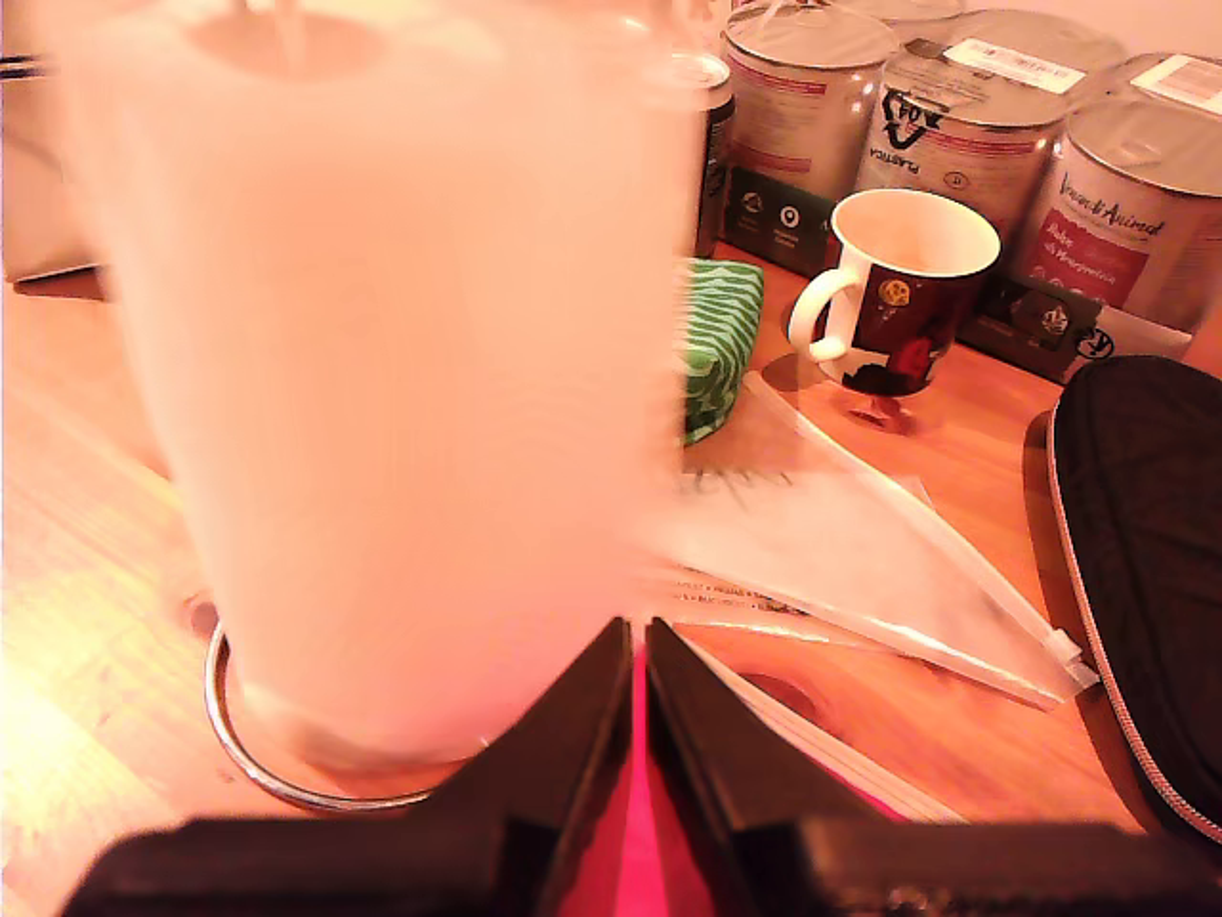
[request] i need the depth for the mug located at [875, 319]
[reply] approx. 16.8 in
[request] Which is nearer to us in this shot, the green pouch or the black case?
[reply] the black case
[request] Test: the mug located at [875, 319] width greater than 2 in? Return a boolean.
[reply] true
